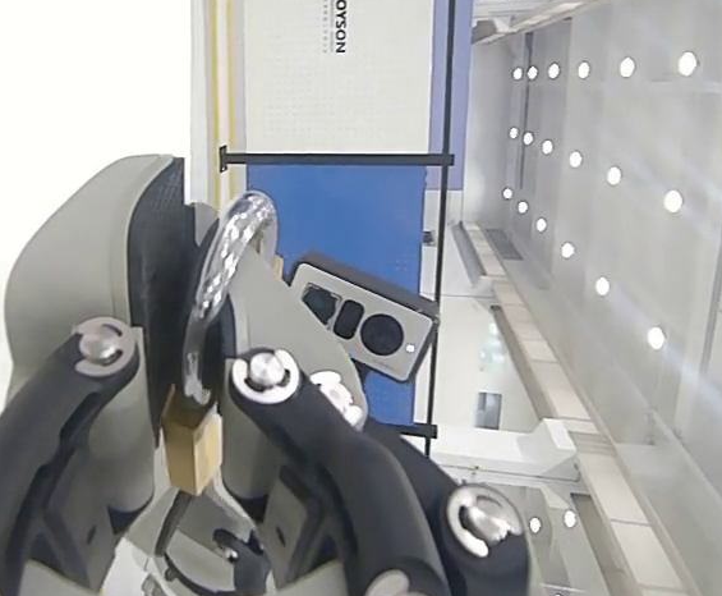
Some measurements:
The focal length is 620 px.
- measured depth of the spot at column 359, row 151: 303.5 cm
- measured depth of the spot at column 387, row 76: 289.4 cm
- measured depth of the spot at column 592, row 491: 790.5 cm
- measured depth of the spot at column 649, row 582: 731.5 cm
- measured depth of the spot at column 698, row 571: 735.4 cm
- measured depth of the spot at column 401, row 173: 303.4 cm
